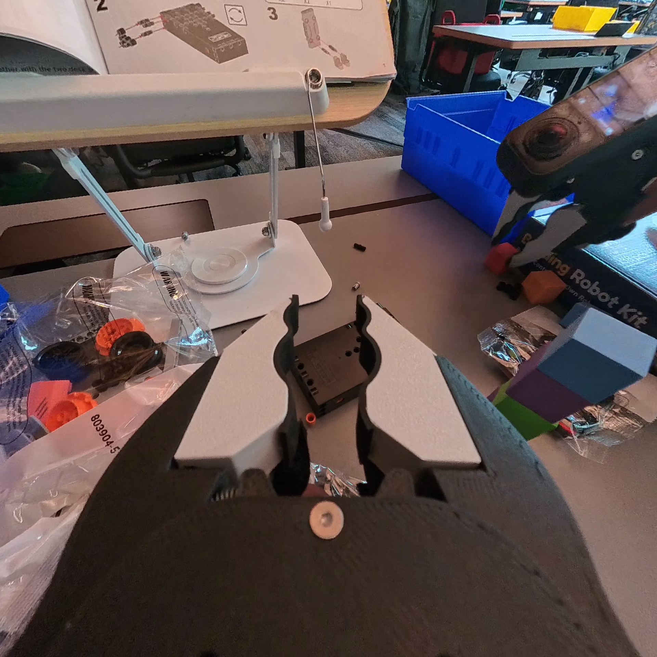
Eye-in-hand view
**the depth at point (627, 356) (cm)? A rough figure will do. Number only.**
11

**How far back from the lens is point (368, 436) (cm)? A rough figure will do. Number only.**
7

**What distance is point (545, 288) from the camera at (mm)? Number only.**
288

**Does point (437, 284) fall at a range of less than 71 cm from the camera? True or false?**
True.

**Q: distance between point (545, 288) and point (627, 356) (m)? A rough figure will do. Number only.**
0.22

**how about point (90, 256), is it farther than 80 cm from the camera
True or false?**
False.

